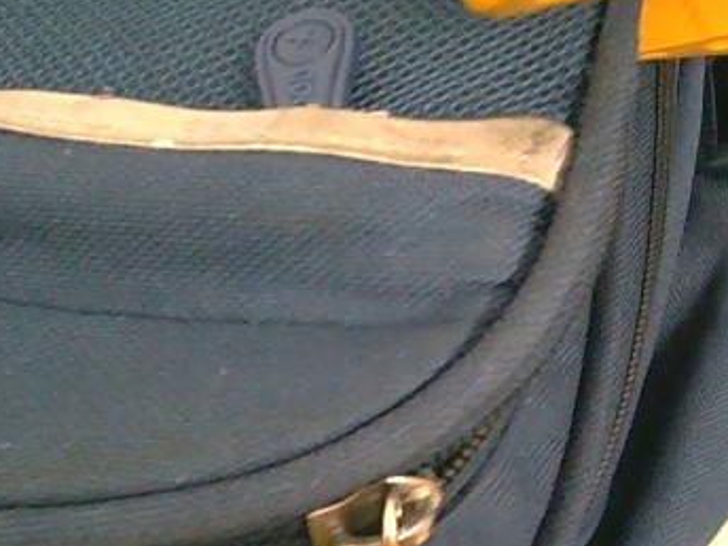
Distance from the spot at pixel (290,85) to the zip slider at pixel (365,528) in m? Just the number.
0.049
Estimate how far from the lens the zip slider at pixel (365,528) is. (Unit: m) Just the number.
0.082
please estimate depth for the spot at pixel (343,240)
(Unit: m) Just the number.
0.088
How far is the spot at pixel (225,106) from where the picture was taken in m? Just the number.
0.097
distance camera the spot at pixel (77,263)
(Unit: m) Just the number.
0.097
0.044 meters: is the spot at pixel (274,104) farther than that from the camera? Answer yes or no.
Yes.
